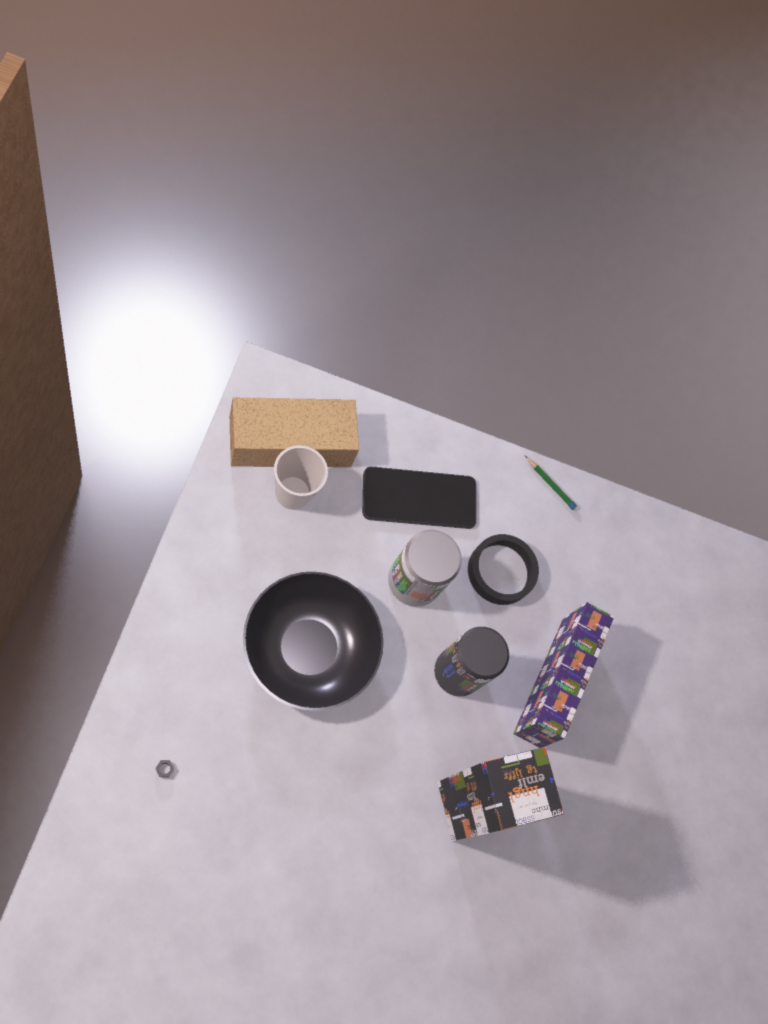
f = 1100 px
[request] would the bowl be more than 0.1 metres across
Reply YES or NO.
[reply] YES.
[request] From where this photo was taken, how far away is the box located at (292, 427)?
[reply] 1.44 metres.
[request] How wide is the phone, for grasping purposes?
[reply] 0.08 metres.
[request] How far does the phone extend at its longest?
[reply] 0.16 metres.
